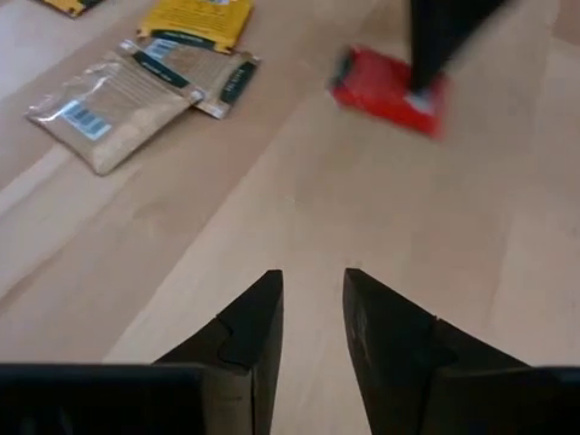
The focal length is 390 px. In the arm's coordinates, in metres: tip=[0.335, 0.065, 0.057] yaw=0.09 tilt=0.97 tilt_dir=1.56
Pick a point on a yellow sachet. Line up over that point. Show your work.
Yellow sachet: at (196, 19)
Going straight down, the gripper lands at: (282, 356)
Error right in the image ≈ -0.061 m
Error up in the image ≈ 0.215 m
Image right, in the arm's axes = (cos(yaw), sin(yaw)) = (cos(0.09), sin(0.09)) = (0.996, 0.090)
Image up, in the arm's axes = (-sin(yaw), cos(yaw)) = (-0.090, 0.996)
Move = error right × image right + error up × image up = -0.061 × (0.996, 0.090) + 0.215 × (-0.090, 0.996) = (-0.080, 0.209) m
New position = tip + move = (0.335, 0.065) + (-0.080, 0.209) = (0.255, 0.274) m
Length of the move = √((-0.080)² + 0.209²) = 0.224 m
Lined up before moving (within 0.02 m)? 0.224 ≥ 0.02, so no
